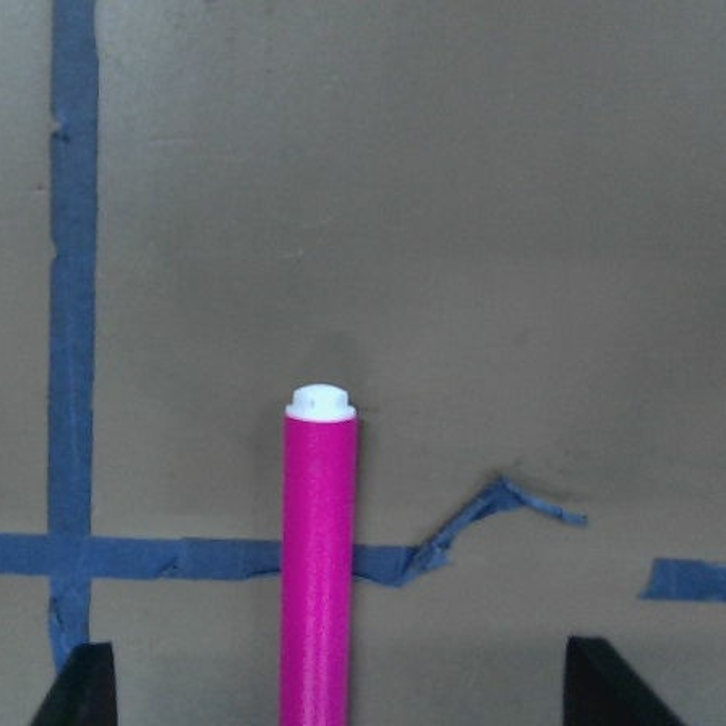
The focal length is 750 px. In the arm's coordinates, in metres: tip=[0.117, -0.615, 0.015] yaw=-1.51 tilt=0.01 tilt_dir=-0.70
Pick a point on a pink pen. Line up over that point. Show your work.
Pink pen: at (318, 417)
Spot straight below the gripper: (334, 648)
Gap right in the picture ≈ -0.003 m
Gap up in the picture ≈ 0.052 m
Picture right, in the arm's axes = (cos(yaw), sin(yaw)) = (cos(-1.51), sin(-1.51)) = (0.061, -0.998)
Picture up, in the arm's axes = (-sin(yaw), cos(yaw)) = (0.998, 0.061)
Move = gap right × picture right + gap up × picture up = -0.003 × (0.061, -0.998) + 0.052 × (0.998, 0.061) = (0.052, 0.006) m
New position = tip + move = (0.117, -0.615) + (0.052, 0.006) = (0.169, -0.609) m
Distance to move = √(0.052² + 0.006²) = 0.052 m
Lined up before the move (within 0.02 m)? 0.052 ≥ 0.02, so no
